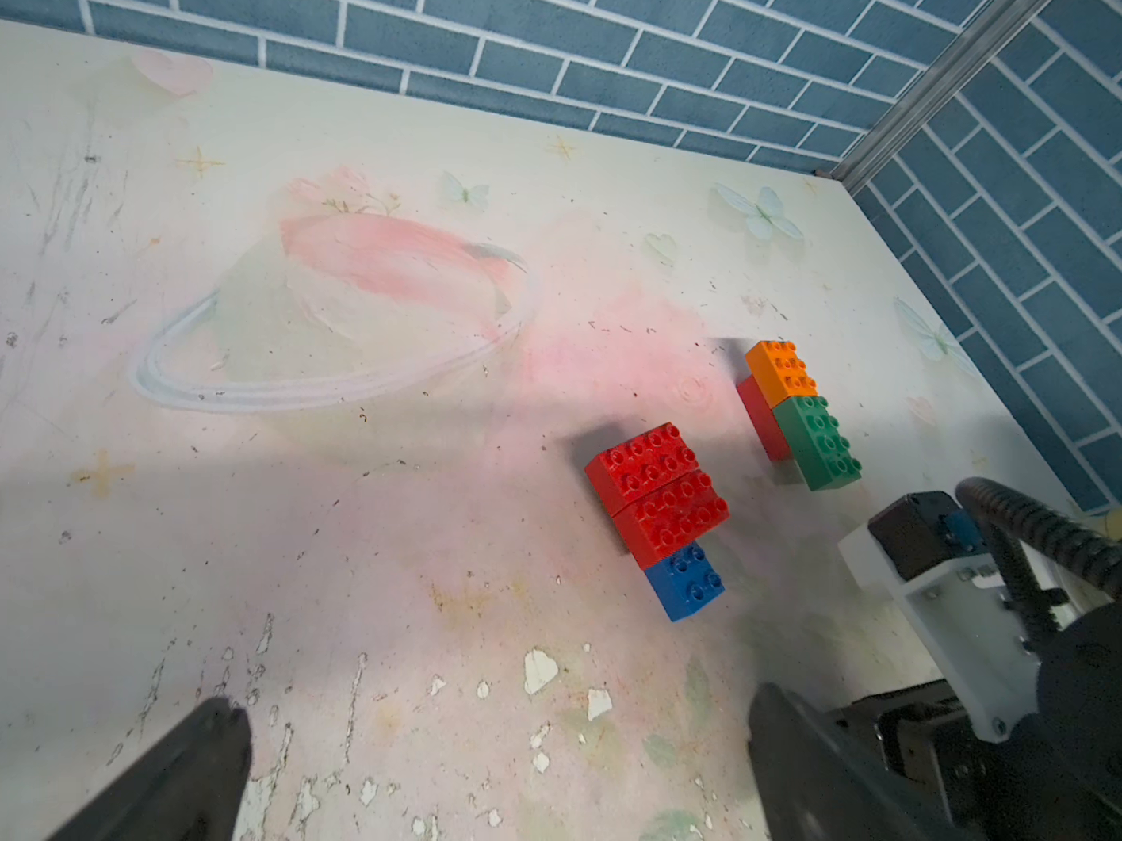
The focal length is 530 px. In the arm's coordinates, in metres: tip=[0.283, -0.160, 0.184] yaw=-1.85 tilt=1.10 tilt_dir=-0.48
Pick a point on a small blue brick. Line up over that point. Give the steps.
Small blue brick: at (686, 585)
Spot straight below the gripper: (355, 750)
Offset right in the picture ~ 0.169 m
Offset up in the picture ~ 0.074 m
Picture right, in the arm's axes = (cos(yaw), sin(yaw)) = (cos(-1.85), sin(-1.85)) = (-0.276, -0.961)
Picture up, in the arm's axes = (-sin(yaw), cos(yaw)) = (0.961, -0.276)
Move = offset right * picture right + offset up * picture up = 0.169 * (-0.276, -0.961) + 0.074 * (0.961, -0.276) = (0.024, -0.183) m
Target = tip + move = (0.283, -0.160) + (0.024, -0.183) = (0.307, -0.343) m
Distance to move = sqrt(0.024**2 + (-0.183)**2) = 0.185 m
Lined up before the move (within 0.02 m)? 0.185 >= 0.02, so no
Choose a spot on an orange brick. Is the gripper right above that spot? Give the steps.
Orange brick: at (776, 367)
Spot straight below the gripper: (355, 750)
Offset right in the picture ~ 0.269 m
Offset up in the picture ~ 0.226 m
Picture right, in the arm's axes = (cos(yaw), sin(yaw)) = (cos(-1.85), sin(-1.85)) = (-0.276, -0.961)
Picture up, in the arm's axes = (-sin(yaw), cos(yaw)) = (0.961, -0.276)
Move = offset right * picture right + offset up * picture up = 0.269 * (-0.276, -0.961) + 0.226 * (0.961, -0.276) = (0.143, -0.321) m
Target = tip + move = (0.283, -0.160) + (0.143, -0.321) = (0.426, -0.481) m
Distance to move = sqrt(0.143**2 + (-0.321)**2) = 0.351 m
Lined up (within 0.02 m)? 0.351 >= 0.02, so no
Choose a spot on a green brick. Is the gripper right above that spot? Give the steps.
Green brick: at (808, 426)
Spot straight below the gripper: (355, 750)
Offset right in the picture ~ 0.282 m
Offset up in the picture ~ 0.182 m
Picture right, in the arm's axes = (cos(yaw), sin(yaw)) = (cos(-1.85), sin(-1.85)) = (-0.276, -0.961)
Picture up, in the arm's axes = (-sin(yaw), cos(yaw)) = (0.961, -0.276)
Move = offset right * picture right + offset up * picture up = 0.282 * (-0.276, -0.961) + 0.182 * (0.961, -0.276) = (0.097, -0.321) m
Target = tip + move = (0.283, -0.160) + (0.097, -0.321) = (0.380, -0.481) m
Distance to move = sqrt(0.097**2 + (-0.321)**2) = 0.335 m
Lined up (within 0.02 m)? 0.335 >= 0.02, so no
